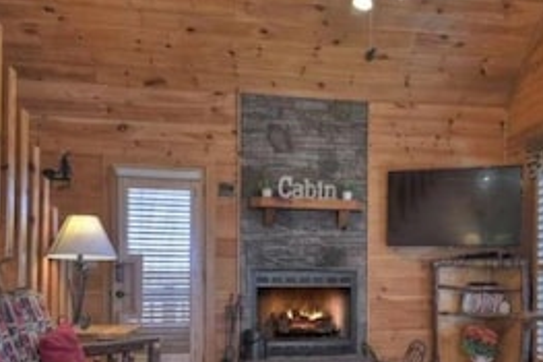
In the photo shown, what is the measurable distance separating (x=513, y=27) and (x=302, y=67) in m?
1.99

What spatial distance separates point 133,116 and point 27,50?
100 centimetres

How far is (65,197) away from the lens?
5735 millimetres

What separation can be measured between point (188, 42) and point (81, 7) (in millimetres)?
897

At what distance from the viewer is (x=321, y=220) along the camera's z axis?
19.3 ft

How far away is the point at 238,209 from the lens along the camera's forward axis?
230 inches

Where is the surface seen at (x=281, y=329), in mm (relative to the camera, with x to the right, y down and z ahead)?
(112, 1491, 5723)

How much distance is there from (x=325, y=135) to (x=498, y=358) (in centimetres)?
280

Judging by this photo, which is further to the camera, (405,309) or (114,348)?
(405,309)

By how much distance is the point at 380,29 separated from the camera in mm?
5597

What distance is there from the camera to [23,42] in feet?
18.1

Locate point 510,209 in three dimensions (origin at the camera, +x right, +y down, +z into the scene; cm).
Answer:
(226, 28, 540)

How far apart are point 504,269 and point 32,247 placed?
424 cm

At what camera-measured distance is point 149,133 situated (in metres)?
5.89

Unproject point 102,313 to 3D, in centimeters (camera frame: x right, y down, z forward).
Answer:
(-158, 127, 560)

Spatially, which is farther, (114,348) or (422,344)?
(422,344)

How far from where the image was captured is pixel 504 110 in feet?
20.5

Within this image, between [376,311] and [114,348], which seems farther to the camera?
[376,311]

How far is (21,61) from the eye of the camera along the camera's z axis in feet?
18.6

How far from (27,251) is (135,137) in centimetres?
185

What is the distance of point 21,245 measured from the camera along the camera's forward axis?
412 centimetres
